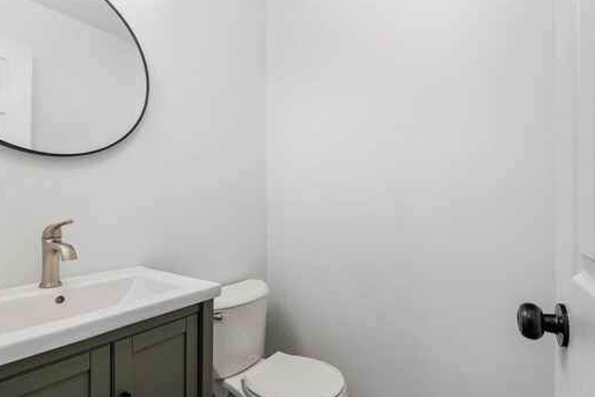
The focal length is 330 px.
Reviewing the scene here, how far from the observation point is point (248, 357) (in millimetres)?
1518

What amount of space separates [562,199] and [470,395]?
120 cm

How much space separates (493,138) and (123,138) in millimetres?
1463

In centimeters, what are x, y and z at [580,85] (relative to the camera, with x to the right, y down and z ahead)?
(38, -15, 42)

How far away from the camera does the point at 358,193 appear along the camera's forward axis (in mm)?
1646

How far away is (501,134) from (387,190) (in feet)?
1.73

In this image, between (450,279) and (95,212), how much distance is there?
1.44 meters

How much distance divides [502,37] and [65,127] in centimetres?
166

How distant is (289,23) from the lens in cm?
191

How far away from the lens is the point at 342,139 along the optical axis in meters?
1.70

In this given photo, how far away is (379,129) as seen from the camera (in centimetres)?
158

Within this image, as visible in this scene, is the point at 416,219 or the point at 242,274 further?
the point at 242,274

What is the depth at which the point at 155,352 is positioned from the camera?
96 cm

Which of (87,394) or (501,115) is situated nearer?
(87,394)

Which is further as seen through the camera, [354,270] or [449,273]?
[354,270]

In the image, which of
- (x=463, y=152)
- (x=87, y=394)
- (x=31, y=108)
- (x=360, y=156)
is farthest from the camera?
(x=360, y=156)

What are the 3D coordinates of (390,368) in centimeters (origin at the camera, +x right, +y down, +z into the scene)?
(45, 81, 154)

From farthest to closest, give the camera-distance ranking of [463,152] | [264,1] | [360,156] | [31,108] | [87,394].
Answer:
[264,1], [360,156], [463,152], [31,108], [87,394]

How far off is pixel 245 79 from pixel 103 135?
33.3 inches

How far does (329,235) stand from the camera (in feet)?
5.72

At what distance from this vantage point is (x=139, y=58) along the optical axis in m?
1.39

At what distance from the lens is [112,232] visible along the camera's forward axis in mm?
1305

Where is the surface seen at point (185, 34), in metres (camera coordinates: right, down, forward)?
(-0.51, -0.76, 1.58)
